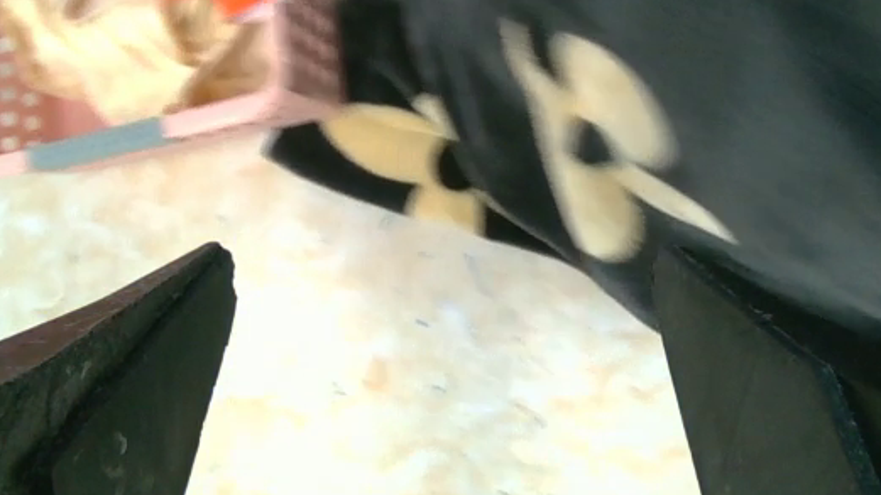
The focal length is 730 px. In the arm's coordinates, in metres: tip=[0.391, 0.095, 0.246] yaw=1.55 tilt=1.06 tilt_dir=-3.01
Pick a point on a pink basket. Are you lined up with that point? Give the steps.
Pink basket: pixel (0, 130)
Spot straight below the gripper: (575, 271)
Offset right in the image ~ -0.312 m
Offset up in the image ~ 0.077 m
Image right, in the arm's axes = (cos(yaw), sin(yaw)) = (cos(1.55), sin(1.55)) = (0.021, 1.000)
Image up, in the arm's axes = (-sin(yaw), cos(yaw)) = (-1.000, 0.021)
Move = offset right * image right + offset up * image up = -0.312 * (0.021, 1.000) + 0.077 * (-1.000, 0.021) = (-0.084, -0.310) m
New position = tip + move = (0.391, 0.095) + (-0.084, -0.310) = (0.307, -0.215) m
Length of the move = sqrt((-0.084)**2 + (-0.310)**2) = 0.321 m
Lined up (within 0.02 m)? 0.321 >= 0.02, so no
